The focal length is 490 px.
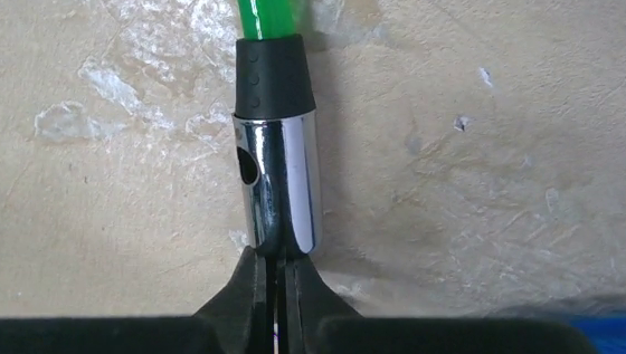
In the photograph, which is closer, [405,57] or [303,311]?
[303,311]

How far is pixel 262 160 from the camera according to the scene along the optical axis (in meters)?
0.122

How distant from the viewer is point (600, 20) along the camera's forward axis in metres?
0.119

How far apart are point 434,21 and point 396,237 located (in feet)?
0.205

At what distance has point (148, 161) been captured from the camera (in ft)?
0.497

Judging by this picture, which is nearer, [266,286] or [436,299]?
[266,286]

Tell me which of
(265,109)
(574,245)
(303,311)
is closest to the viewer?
(303,311)

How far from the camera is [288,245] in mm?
128

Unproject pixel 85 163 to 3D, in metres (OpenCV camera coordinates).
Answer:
(-0.075, -0.004, 0.155)

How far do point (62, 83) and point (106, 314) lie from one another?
0.280 ft

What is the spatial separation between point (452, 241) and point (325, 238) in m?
0.037

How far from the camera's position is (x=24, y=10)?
140mm

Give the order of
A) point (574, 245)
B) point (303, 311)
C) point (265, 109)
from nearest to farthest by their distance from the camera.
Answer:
point (303, 311), point (265, 109), point (574, 245)

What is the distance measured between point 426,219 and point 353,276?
0.030 m

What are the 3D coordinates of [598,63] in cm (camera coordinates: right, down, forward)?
(7.1, -2.8, 12.3)

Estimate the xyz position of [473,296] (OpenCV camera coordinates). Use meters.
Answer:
(0.048, 0.036, 0.150)

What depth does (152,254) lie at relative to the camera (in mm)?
164

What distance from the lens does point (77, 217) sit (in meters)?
0.163

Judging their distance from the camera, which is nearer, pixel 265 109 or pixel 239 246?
pixel 265 109

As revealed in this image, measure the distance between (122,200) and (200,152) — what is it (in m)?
0.034

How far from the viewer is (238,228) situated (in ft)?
0.508

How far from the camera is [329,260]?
154 mm

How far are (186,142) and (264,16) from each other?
50 millimetres
